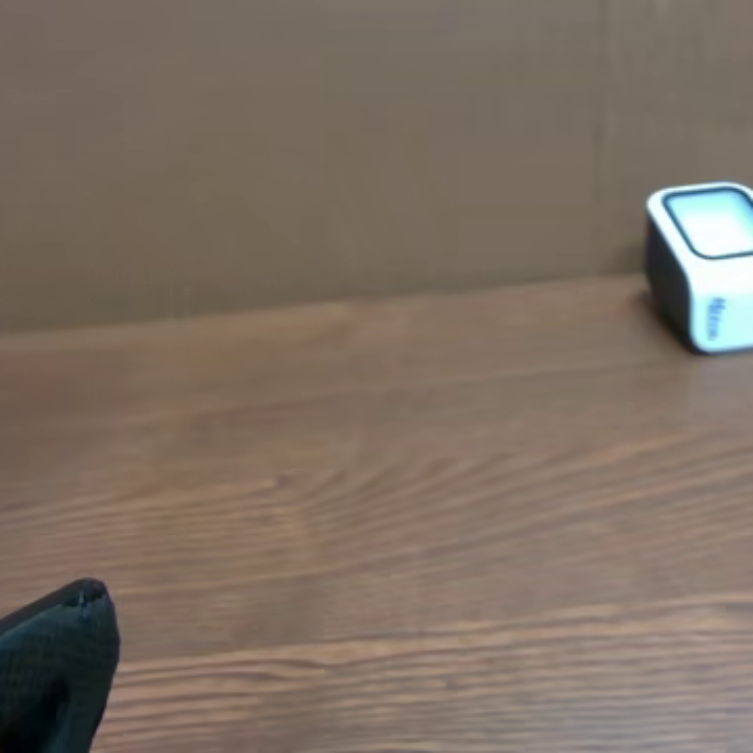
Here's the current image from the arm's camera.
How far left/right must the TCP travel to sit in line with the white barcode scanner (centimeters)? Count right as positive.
18.6
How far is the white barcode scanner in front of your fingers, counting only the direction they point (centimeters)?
39.5
